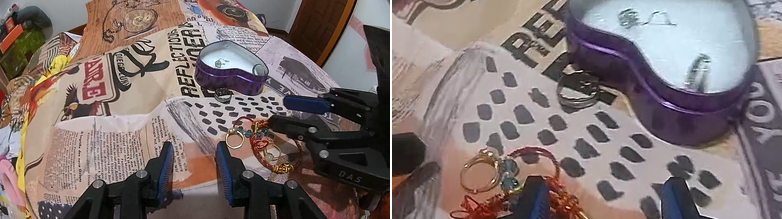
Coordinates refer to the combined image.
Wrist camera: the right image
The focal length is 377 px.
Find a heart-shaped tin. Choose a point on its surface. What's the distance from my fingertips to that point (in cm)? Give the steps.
Where the fingertips would meet: at (603, 199), depth ≈ 12.9 cm
Heart-shaped tin: at (668, 109), depth ≈ 15.7 cm
Ahead = object depth - fingertip depth = 15.7 - 12.9 = 2.8 cm
Right of the fingertips ≈ 2.8 cm
Down from the fingertips ≈ -3.1 cm
Straight-line distance = √(ahead² + right² + down²) = √(2.8² + 2.8² + (-3.1)²) = 5.0 cm
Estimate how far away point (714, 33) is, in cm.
18.6
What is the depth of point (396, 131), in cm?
16.3
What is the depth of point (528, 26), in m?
0.211
